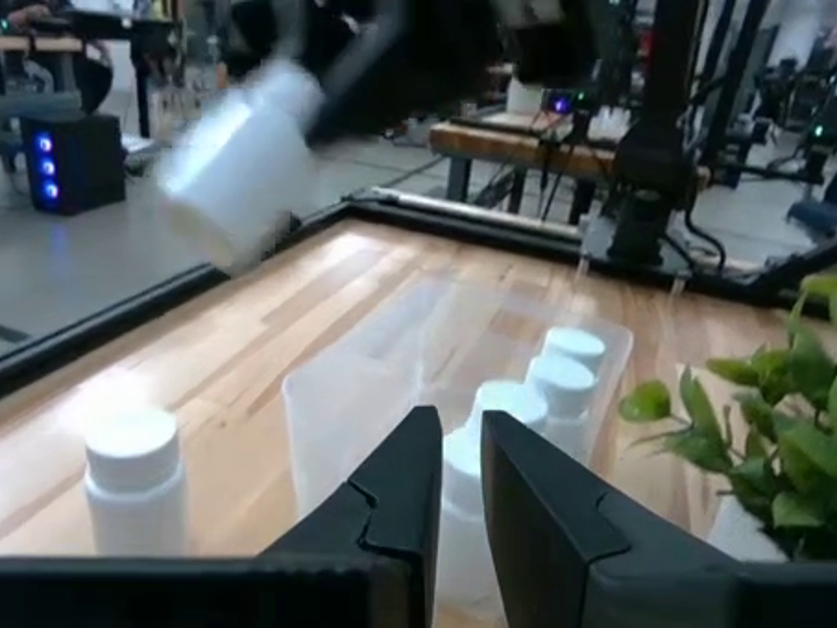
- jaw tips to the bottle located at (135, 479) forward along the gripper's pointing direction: 4.2 inches.
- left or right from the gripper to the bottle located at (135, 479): Left.
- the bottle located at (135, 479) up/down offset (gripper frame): Down 3.1 inches.
